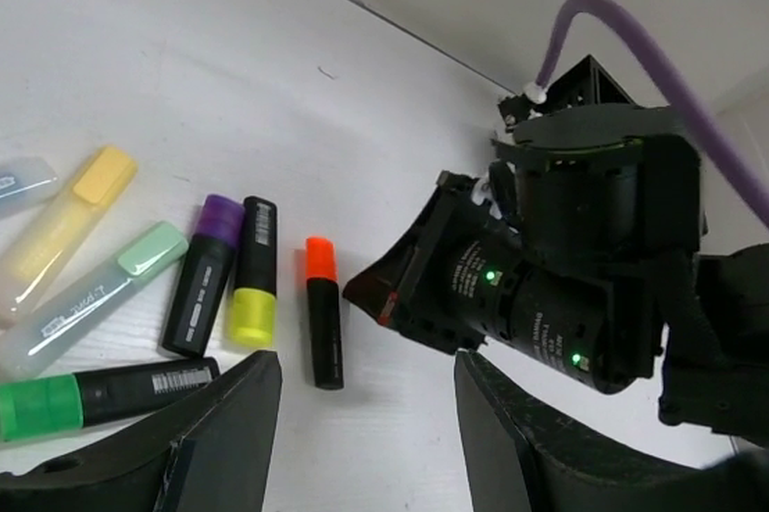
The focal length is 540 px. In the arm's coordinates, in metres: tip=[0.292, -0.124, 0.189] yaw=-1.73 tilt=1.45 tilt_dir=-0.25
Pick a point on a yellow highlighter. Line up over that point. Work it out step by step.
Yellow highlighter: pixel (9, 294)
Where the gripper would land: (168, 479)
Gap right in the image ~ -0.094 m
Gap up in the image ~ 0.072 m
Image right, in the arm's axes = (cos(yaw), sin(yaw)) = (cos(-1.73), sin(-1.73)) = (-0.159, -0.987)
Image up, in the arm's axes = (-sin(yaw), cos(yaw)) = (0.987, -0.159)
Move = gap right * image right + gap up * image up = -0.094 * (-0.159, -0.987) + 0.072 * (0.987, -0.159) = (0.086, 0.081) m
Goal = tip + move = (0.292, -0.124) + (0.086, 0.081) = (0.378, -0.043) m
Distance to move = sqrt(0.086**2 + 0.081**2) = 0.118 m
Lined up before the move (within 0.02 m)? 0.118 >= 0.02, so no
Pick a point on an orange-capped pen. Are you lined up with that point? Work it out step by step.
Orange-capped pen: pixel (322, 290)
Where the gripper would land: (168, 479)
Gap right in the image ~ 0.070 m
Gap up in the image ~ 0.129 m
Image right, in the arm's axes = (cos(yaw), sin(yaw)) = (cos(-1.73), sin(-1.73)) = (-0.159, -0.987)
Image up, in the arm's axes = (-sin(yaw), cos(yaw)) = (0.987, -0.159)
Move = gap right * image right + gap up * image up = 0.070 * (-0.159, -0.987) + 0.129 * (0.987, -0.159) = (0.116, -0.090) m
Goal = tip + move = (0.292, -0.124) + (0.116, -0.090) = (0.408, -0.214) m
Distance to move = sqrt(0.116**2 + (-0.090)**2) = 0.147 m
Lined up (within 0.02 m)? 0.147 >= 0.02, so no
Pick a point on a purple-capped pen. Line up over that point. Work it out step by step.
Purple-capped pen: pixel (208, 262)
Where the gripper would land: (168, 479)
Gap right in the image ~ -0.006 m, after correcting for the viewing angle (in raw pixels, the point is right of the landing spot)
Gap up in the image ~ 0.122 m
Image right, in the arm's axes = (cos(yaw), sin(yaw)) = (cos(-1.73), sin(-1.73)) = (-0.159, -0.987)
Image up, in the arm's axes = (-sin(yaw), cos(yaw)) = (0.987, -0.159)
Move = gap right * image right + gap up * image up = -0.006 * (-0.159, -0.987) + 0.122 * (0.987, -0.159) = (0.121, -0.013) m
Goal = tip + move = (0.292, -0.124) + (0.121, -0.013) = (0.413, -0.137) m
Distance to move = sqrt(0.121**2 + (-0.013)**2) = 0.122 m
Lined up before the move (within 0.02 m)? 0.122 >= 0.02, so no
